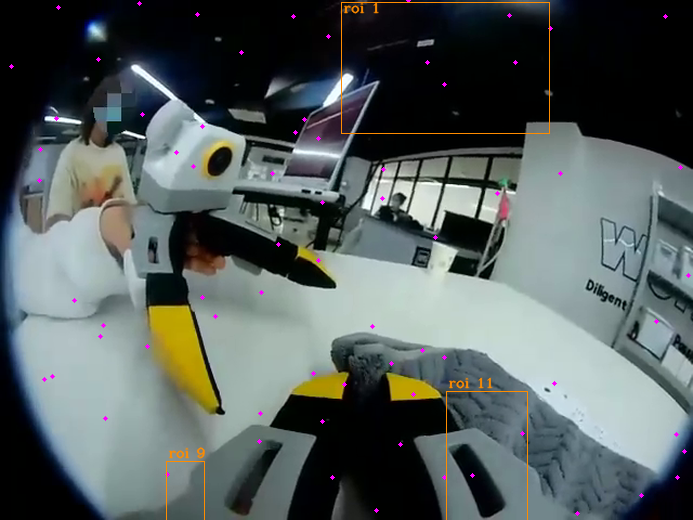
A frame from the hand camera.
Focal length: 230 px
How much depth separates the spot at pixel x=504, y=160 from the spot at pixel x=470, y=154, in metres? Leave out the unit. 0.61
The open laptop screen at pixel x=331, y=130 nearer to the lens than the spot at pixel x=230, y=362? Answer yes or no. no
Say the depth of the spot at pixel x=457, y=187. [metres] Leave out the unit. 3.74
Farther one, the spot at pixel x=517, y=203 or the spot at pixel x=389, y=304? spot at pixel x=517, y=203
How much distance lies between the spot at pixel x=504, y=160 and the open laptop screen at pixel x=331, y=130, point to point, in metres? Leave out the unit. 3.64
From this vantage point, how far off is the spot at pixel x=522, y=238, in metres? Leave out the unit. 2.05
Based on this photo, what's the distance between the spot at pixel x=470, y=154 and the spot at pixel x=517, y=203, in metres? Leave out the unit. 1.89
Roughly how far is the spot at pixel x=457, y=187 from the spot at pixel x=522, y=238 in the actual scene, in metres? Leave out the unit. 2.05
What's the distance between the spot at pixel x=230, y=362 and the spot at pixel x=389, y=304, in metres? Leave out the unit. 0.24
